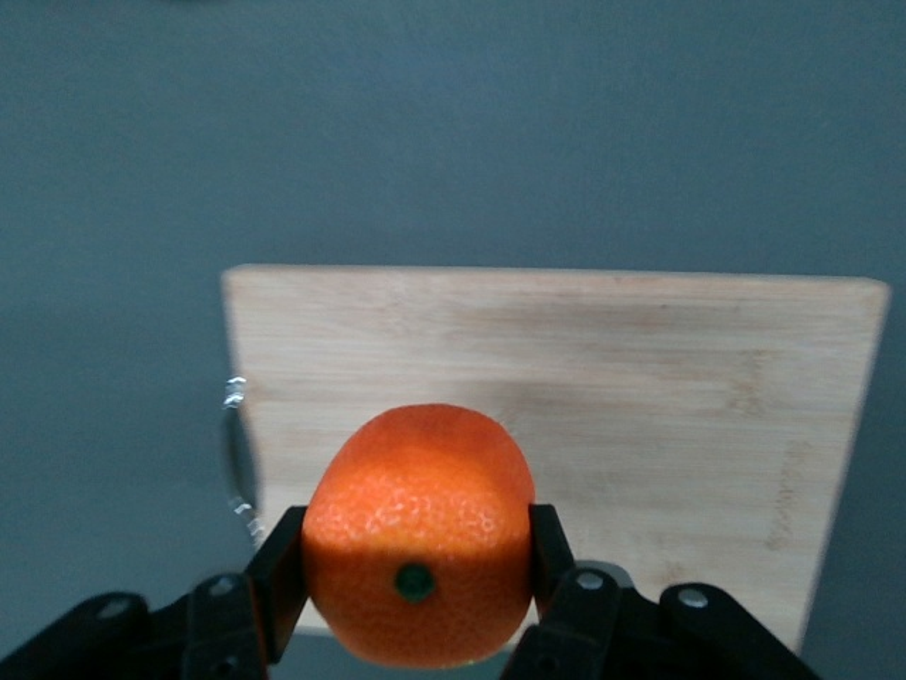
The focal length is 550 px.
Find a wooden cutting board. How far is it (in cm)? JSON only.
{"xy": [681, 407], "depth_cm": 28.7}
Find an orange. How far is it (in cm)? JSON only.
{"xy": [416, 531], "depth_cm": 12.8}
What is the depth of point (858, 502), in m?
0.31
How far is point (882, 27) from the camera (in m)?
0.24
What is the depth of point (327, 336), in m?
0.29
